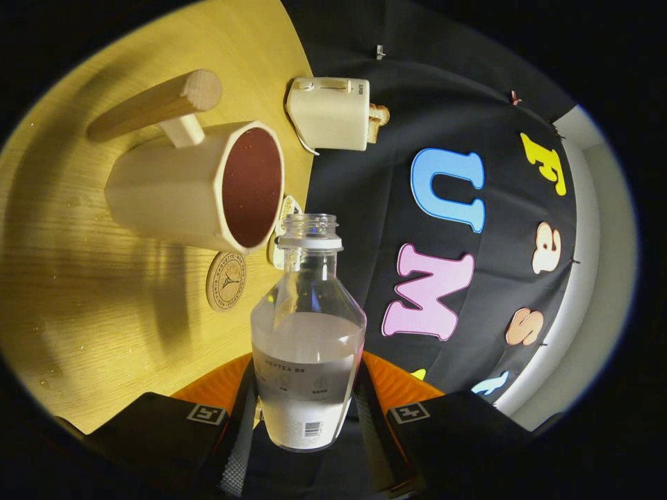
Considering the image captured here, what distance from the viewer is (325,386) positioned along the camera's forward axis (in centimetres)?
9.1

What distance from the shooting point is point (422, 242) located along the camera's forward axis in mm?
697

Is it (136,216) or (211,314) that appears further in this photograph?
(211,314)

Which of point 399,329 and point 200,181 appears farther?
point 399,329

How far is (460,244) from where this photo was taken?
687 mm

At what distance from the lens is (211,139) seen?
6.6 centimetres

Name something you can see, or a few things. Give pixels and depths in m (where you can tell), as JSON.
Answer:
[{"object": "bottle", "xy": [308, 333], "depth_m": 0.092}, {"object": "round cork coaster", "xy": [225, 280], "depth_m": 0.223}, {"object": "small cream toaster", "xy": [331, 113], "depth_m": 0.341}, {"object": "wooden table", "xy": [68, 292]}, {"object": "cup", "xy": [193, 187], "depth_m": 0.064}]

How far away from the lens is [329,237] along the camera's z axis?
104 mm

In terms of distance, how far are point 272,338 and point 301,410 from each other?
0.175 feet

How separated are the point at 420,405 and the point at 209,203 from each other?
0.12 m

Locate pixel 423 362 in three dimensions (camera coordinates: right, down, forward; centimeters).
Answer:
(35.3, 47.7, 71.6)

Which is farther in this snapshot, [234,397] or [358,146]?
[358,146]

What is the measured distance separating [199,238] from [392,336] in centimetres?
77.3

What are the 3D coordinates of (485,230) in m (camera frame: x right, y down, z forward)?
(0.542, -0.083, 0.678)

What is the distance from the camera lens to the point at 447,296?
0.70 m

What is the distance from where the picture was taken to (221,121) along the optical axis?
18.5cm

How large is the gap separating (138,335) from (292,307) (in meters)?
0.13

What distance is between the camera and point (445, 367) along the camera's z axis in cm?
71.1
